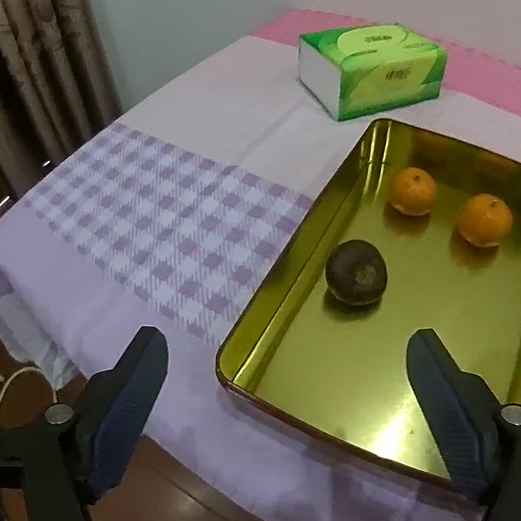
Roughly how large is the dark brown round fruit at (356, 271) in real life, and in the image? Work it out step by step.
Actual size ≈ 4.1 cm
Opposite edges: (356, 239), (356, 305)
Size in the image = 305 - 239 = 66 px
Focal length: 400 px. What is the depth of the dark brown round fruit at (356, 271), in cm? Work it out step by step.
Depth = focal length * actual size / size in the image = 400 * 4.1 / 66 = 24.8 cm
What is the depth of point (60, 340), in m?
0.245
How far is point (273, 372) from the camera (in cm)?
22.6
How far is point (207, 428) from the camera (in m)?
0.206
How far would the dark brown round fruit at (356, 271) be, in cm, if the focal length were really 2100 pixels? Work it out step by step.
Depth = focal length * actual size / size in the image = 2100 * 4.1 / 66 = 130.5 cm
